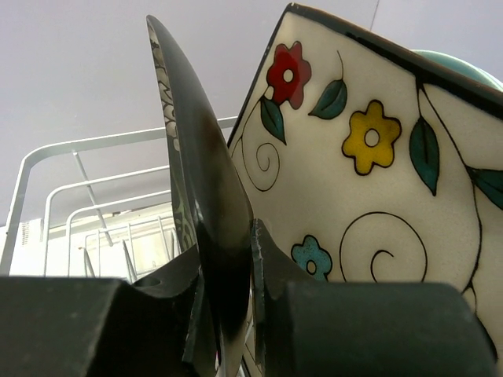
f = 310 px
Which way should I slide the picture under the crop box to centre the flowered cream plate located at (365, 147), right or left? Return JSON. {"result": "left"}
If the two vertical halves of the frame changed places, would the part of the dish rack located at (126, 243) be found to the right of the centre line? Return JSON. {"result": "yes"}
